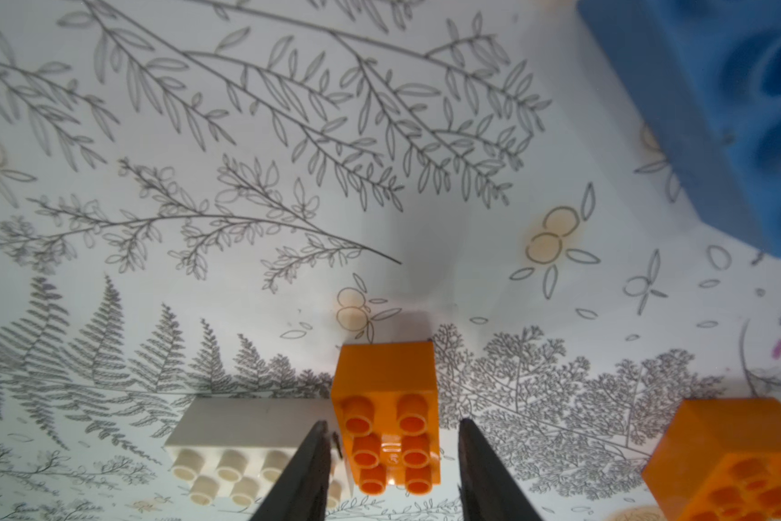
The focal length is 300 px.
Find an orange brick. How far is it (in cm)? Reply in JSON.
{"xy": [383, 390], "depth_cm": 8.9}
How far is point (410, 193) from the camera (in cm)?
7.9
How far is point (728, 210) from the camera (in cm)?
6.6
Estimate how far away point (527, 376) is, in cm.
10.8
